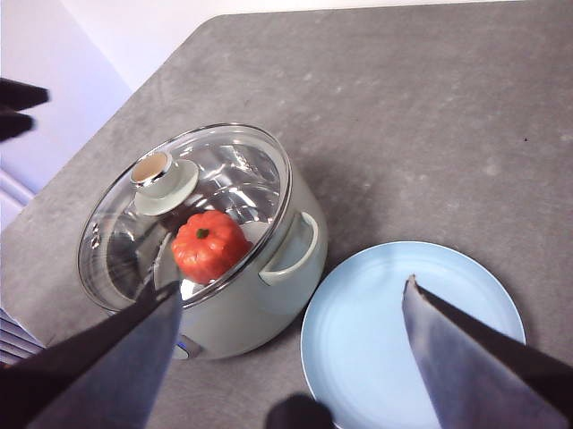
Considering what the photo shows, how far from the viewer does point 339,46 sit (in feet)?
2.402

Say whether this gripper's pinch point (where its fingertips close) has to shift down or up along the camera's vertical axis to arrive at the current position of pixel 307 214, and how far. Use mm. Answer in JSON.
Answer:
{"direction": "up", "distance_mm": 25}

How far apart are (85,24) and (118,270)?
1078mm

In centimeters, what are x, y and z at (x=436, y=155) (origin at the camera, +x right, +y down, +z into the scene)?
(17.9, -7.2, 50.9)

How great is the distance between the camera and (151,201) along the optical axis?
1.300ft

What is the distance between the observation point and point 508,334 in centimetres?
35.3

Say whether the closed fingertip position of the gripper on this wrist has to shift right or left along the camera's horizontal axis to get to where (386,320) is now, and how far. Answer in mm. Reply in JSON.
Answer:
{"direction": "right", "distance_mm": 94}

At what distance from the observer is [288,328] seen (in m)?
0.446

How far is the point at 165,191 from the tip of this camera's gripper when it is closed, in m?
0.288

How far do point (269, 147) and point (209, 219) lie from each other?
0.100 metres

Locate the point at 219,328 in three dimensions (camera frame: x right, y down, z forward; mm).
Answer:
(-68, 106, 372)

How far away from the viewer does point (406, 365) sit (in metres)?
0.381

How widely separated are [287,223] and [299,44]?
1.769 feet

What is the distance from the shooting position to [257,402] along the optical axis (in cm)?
8.7

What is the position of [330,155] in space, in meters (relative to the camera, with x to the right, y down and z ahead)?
(0.053, -0.084, 0.579)

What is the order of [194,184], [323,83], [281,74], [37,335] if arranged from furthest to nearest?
[281,74] → [323,83] → [37,335] → [194,184]

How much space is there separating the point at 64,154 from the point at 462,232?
4.743 feet

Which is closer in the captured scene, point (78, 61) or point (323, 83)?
point (323, 83)

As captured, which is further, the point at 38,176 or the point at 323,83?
the point at 38,176

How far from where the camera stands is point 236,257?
1.369 feet

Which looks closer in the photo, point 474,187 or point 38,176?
point 474,187

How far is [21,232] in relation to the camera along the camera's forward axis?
75.1 cm

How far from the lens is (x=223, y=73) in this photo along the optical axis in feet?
2.720

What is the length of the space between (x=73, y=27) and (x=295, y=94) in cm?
93.9

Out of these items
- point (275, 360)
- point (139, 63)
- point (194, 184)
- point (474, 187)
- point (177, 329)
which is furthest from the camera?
point (139, 63)

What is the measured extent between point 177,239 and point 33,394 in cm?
39.0

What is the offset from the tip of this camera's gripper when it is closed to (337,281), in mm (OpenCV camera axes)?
(47, 49, 304)
